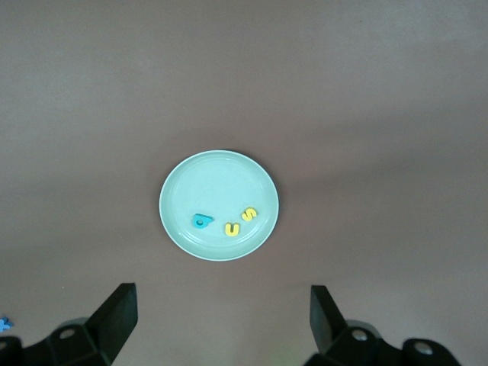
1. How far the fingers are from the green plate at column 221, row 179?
roughly 34.6 cm
